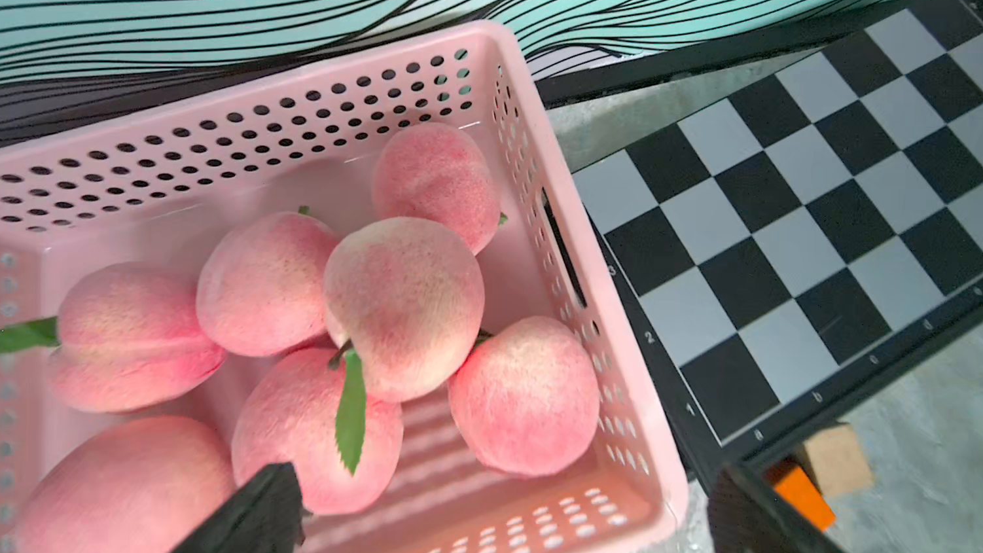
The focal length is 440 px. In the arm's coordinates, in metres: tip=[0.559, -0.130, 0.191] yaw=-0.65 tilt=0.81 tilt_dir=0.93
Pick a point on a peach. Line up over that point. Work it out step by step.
Peach: pixel (522, 391)
Spot straight below the gripper: (499, 440)
Offset right in the image ≈ 0.010 m
Offset up in the image ≈ 0.019 m
Image right, in the arm's axes = (cos(yaw), sin(yaw)) = (cos(-0.65), sin(-0.65)) = (0.796, -0.605)
Image up, in the arm's axes = (-sin(yaw), cos(yaw)) = (0.605, 0.796)
Move = offset right * image right + offset up * image up = 0.010 * (0.796, -0.605) + 0.019 * (0.605, 0.796) = (0.019, 0.009) m
New position = tip + move = (0.559, -0.130) + (0.019, 0.009) = (0.578, -0.121) m
Length of the move = sqrt(0.019^2 + 0.009^2) = 0.021 m
Lined up to begin with (within 0.02 m)? 0.021 >= 0.02, so no
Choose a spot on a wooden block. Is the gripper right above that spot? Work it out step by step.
Wooden block: pixel (832, 459)
Spot straight below the gripper: (499, 440)
Offset right in the image ≈ 0.181 m
Offset up in the image ≈ -0.013 m
Image right, in the arm's axes = (cos(yaw), sin(yaw)) = (cos(-0.65), sin(-0.65)) = (0.796, -0.605)
Image up, in the arm's axes = (-sin(yaw), cos(yaw)) = (0.605, 0.796)
Move = offset right * image right + offset up * image up = 0.181 * (0.796, -0.605) + (-0.013) * (0.605, 0.796) = (0.136, -0.120) m
New position = tip + move = (0.559, -0.130) + (0.136, -0.120) = (0.695, -0.250) m
Length of the move = sqrt(0.136^2 + (-0.120)^2) = 0.181 m
Lined up (within 0.02 m)? 0.181 >= 0.02, so no
